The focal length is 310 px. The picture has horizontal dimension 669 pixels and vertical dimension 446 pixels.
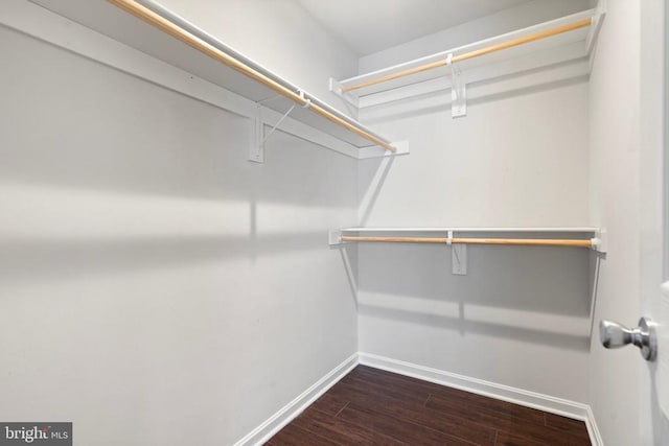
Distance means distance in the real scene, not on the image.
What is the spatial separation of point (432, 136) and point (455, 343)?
1.44m

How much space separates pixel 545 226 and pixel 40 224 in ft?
7.49

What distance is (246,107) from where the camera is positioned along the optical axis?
4.85 ft

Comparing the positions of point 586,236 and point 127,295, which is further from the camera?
point 586,236

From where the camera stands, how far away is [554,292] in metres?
1.80

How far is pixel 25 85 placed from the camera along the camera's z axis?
0.85 m

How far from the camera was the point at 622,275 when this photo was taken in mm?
1096

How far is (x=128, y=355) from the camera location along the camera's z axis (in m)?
1.06

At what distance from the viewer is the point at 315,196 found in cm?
197

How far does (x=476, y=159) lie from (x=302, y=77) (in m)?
1.24

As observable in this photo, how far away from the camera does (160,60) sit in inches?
44.7

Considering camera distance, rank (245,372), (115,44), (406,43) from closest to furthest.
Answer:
1. (115,44)
2. (245,372)
3. (406,43)

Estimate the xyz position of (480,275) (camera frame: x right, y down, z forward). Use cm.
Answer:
(96, 34, 201)

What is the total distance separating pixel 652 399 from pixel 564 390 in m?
1.72

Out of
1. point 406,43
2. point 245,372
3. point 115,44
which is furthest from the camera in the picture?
point 406,43

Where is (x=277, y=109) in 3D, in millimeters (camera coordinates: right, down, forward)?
(-300, -600, 1605)

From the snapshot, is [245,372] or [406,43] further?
[406,43]

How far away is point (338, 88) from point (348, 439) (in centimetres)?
217

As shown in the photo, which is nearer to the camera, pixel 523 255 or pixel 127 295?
pixel 127 295

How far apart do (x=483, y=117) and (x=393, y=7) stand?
89 cm

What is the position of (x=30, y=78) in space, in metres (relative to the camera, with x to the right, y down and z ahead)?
(-0.86, -0.41, 0.86)

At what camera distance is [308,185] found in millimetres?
1916

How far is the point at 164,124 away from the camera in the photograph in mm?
1174
